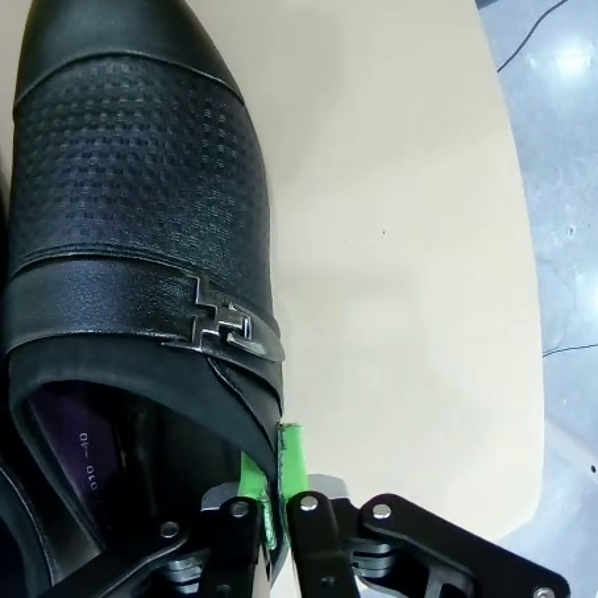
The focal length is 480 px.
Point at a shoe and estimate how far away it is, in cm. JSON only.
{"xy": [142, 348], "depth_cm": 10.2}
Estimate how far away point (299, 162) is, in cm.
18.9
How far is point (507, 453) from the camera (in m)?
0.214
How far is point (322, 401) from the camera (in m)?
0.214
